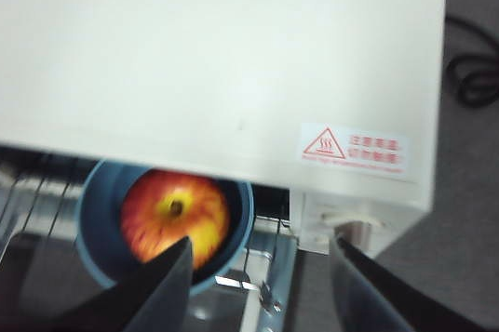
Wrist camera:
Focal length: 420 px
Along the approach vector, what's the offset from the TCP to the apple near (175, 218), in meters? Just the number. 0.122
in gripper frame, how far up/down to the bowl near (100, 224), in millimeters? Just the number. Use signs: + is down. 68
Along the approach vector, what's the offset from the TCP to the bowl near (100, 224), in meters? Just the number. 0.137
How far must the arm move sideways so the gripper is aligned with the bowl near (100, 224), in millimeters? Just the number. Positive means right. -111
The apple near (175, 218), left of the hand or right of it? left
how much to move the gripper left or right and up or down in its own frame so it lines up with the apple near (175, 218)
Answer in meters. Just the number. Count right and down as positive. (-0.056, 0.055)
